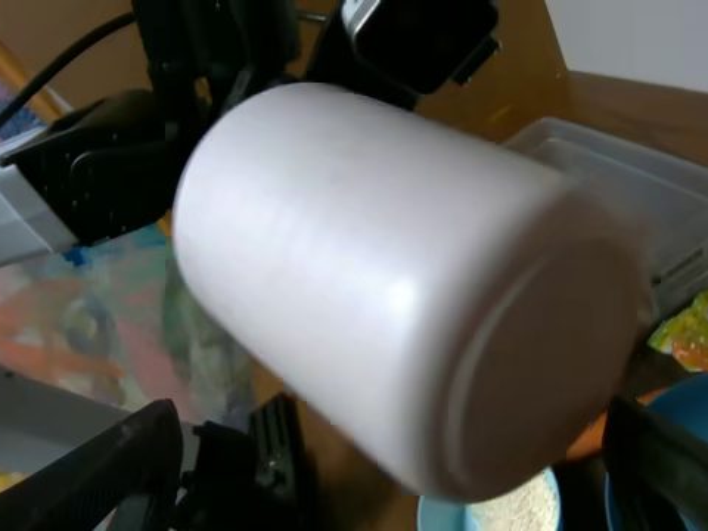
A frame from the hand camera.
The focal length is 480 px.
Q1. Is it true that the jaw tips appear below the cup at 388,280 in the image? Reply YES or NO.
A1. YES

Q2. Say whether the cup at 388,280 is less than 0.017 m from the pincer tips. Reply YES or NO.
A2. NO

